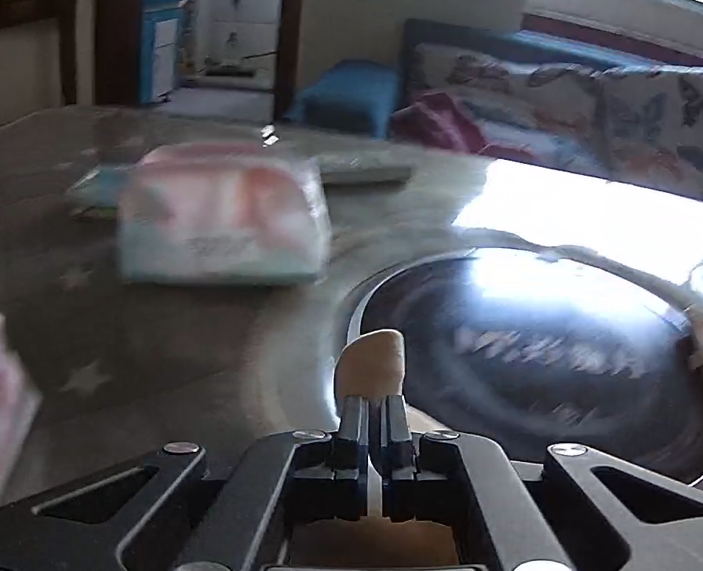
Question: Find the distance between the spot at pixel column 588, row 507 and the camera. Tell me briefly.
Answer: Looks like 7.5 cm.

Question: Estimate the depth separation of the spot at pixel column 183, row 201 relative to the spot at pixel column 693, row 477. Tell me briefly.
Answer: The gap is 7.9 cm.

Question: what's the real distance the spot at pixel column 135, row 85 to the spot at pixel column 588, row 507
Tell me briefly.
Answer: About 259.5 cm apart.

